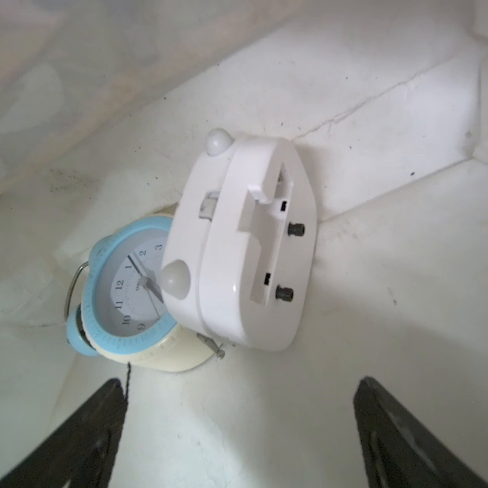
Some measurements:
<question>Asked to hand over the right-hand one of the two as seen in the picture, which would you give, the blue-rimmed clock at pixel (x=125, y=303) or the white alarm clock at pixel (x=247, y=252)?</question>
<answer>the white alarm clock</answer>
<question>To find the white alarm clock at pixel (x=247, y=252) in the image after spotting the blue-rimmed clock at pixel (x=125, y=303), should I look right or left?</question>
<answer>right</answer>
